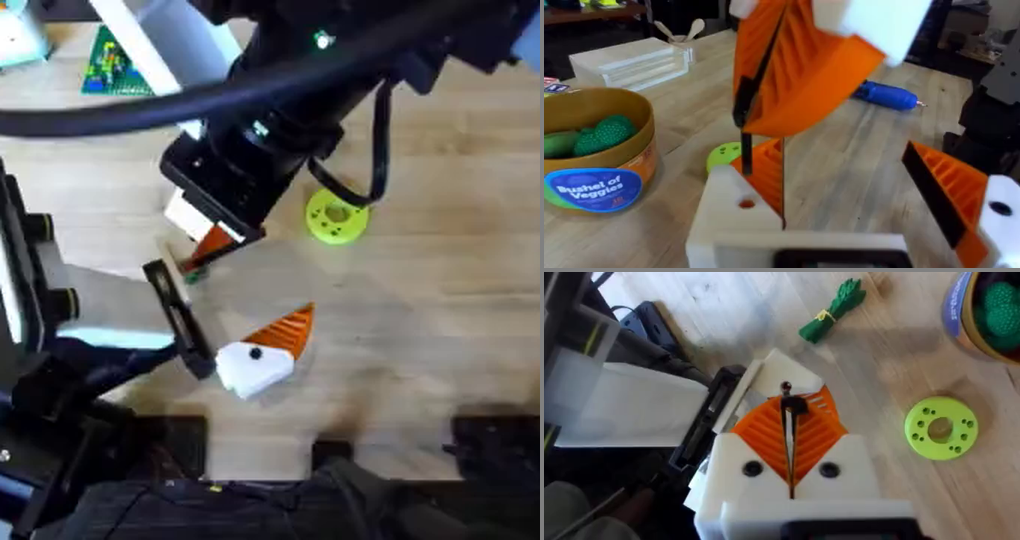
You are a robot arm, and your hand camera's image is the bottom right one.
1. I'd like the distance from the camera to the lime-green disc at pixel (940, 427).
38.2 cm
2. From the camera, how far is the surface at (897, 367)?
38.2 cm
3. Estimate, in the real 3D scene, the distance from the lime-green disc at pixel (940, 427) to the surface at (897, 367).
10.3 cm
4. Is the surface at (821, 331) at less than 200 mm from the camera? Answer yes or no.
No
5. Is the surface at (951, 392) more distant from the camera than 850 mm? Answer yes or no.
No
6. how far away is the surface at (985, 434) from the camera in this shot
37.9 cm
